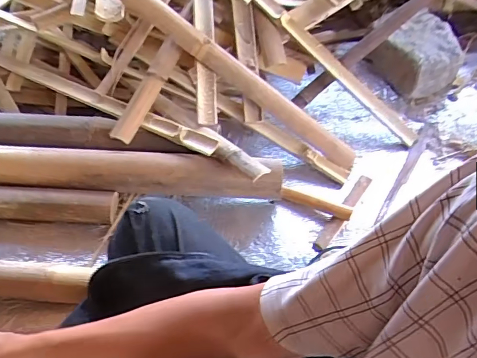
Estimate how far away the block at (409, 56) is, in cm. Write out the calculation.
Edges: (384, 82), (449, 24)
True span ≈ 18.3 cm
Span in the image = √((449 - 384)² + (82 - 24)²) = 87 px
Focal length ≈ 440 px
Depth = focal length · true span / span in the image = 440 · 18.3 / 87 = 92.6 cm
